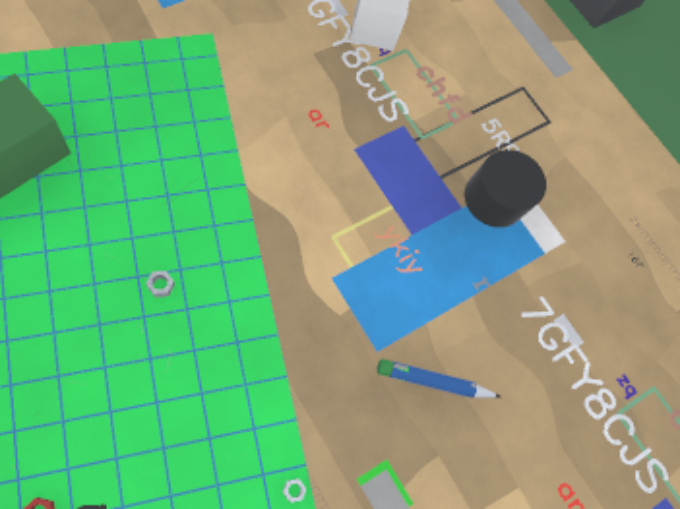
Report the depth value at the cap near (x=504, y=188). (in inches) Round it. I'd say 17 inches.
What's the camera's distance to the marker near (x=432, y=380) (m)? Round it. 0.39 meters, roughly.
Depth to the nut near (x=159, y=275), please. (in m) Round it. It's 0.38 meters away.
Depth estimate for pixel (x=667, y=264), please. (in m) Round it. It's about 0.47 meters away.
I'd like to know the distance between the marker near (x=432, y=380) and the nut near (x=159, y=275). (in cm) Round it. Best guess: 20 centimeters.
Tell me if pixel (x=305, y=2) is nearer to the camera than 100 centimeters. Yep.
